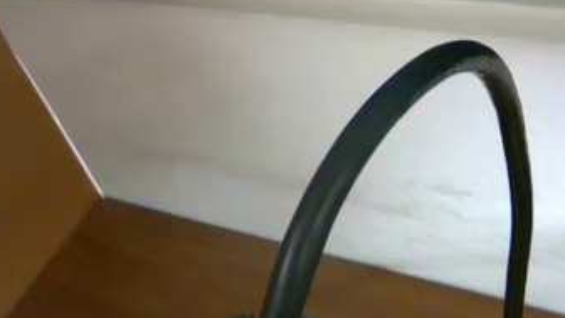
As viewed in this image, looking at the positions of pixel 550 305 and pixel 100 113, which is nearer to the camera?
pixel 550 305

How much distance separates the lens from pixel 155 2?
0.528 meters

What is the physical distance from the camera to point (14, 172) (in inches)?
28.25

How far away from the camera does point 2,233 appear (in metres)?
0.709

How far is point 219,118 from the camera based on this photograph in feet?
2.023

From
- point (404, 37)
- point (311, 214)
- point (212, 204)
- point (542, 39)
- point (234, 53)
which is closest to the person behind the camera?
point (311, 214)

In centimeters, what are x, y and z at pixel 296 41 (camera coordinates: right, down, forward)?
(1.3, -10.6, 49.1)

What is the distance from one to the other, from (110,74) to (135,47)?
69mm

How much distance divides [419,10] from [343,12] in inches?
2.46

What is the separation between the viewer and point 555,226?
1.743 feet

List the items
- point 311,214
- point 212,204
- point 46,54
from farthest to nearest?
1. point 212,204
2. point 46,54
3. point 311,214

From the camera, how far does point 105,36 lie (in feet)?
1.939

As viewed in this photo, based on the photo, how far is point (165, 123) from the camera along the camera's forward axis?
2.173 feet

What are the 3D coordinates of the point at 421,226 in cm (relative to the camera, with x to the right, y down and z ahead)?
(15.5, 7.5, 61.3)

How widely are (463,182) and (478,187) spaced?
1.5 centimetres

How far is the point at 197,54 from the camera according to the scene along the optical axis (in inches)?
21.86

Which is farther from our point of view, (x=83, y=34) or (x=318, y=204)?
(x=83, y=34)

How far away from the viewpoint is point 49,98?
72.7cm

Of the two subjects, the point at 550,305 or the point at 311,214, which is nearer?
the point at 311,214

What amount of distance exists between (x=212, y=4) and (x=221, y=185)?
276 millimetres

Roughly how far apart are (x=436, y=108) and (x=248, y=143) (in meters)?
0.229

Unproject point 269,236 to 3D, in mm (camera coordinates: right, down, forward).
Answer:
(-17, 107, 757)

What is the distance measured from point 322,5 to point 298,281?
411mm
